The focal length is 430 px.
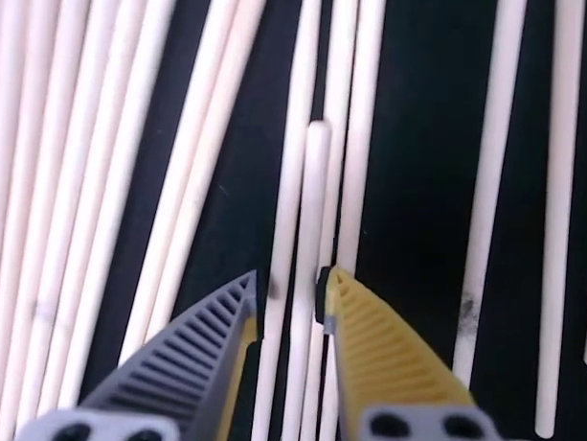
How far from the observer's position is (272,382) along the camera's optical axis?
0.504 feet

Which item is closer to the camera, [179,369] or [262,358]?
[179,369]

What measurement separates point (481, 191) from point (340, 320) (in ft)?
0.184

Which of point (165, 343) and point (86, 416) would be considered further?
point (165, 343)

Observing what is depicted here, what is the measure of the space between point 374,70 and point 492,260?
67 millimetres

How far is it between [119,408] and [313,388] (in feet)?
0.282

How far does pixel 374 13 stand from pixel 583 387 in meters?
0.137

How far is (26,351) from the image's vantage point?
0.152m

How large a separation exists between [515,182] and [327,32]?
0.217 feet

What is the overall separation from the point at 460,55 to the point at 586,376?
113 mm

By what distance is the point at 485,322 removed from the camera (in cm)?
14.2

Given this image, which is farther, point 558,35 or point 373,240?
point 373,240

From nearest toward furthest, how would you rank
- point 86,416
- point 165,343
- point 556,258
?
point 86,416 < point 165,343 < point 556,258

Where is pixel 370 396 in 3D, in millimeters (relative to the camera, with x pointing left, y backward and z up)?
(-15, -85, -34)

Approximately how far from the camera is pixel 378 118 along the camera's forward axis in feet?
0.385

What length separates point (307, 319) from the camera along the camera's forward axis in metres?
0.143

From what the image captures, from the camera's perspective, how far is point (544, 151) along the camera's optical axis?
0.119 meters

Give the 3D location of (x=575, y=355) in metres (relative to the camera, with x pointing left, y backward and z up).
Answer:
(-0.091, -0.143, -0.043)

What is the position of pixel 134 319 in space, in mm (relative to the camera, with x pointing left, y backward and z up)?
(54, -147, -34)

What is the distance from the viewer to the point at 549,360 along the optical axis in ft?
0.468

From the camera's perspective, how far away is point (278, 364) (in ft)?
0.497

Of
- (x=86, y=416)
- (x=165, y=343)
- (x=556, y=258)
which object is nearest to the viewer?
(x=86, y=416)

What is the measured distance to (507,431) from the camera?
0.161 meters
